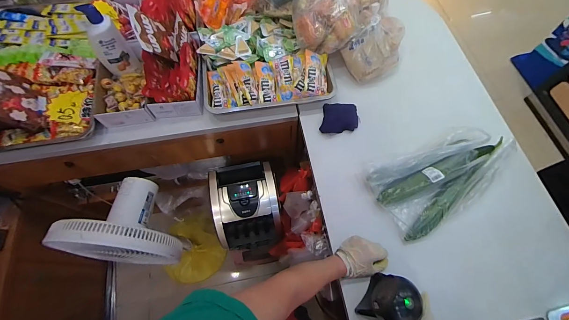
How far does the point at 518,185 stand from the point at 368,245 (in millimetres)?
423

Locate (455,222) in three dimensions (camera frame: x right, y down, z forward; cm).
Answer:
(42.2, 15.5, 66.0)

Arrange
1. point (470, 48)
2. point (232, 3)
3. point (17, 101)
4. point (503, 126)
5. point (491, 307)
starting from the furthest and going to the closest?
1. point (470, 48)
2. point (232, 3)
3. point (503, 126)
4. point (17, 101)
5. point (491, 307)

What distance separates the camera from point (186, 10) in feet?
2.779

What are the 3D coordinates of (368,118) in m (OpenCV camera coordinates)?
(0.278, -0.140, 0.892)

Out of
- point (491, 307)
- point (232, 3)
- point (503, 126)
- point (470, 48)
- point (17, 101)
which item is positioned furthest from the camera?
point (470, 48)

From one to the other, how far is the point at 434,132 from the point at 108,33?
3.273ft

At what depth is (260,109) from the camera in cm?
81.1

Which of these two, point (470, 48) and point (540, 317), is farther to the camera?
point (470, 48)

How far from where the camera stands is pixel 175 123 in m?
0.819

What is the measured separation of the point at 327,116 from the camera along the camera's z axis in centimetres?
79.5

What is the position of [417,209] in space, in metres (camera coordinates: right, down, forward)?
(0.333, 0.125, 0.671)

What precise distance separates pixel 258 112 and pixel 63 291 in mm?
1095

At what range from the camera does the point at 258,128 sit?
95.8 centimetres

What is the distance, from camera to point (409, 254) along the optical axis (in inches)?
26.23

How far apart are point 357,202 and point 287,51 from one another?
0.503 m

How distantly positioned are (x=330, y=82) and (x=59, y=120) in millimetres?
770

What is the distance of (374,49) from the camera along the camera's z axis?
2.590ft

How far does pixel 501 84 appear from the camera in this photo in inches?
76.49

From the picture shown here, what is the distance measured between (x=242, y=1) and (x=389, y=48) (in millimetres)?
525

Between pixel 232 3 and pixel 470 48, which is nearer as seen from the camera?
pixel 232 3

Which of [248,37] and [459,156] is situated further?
[248,37]

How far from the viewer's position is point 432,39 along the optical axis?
0.912 meters
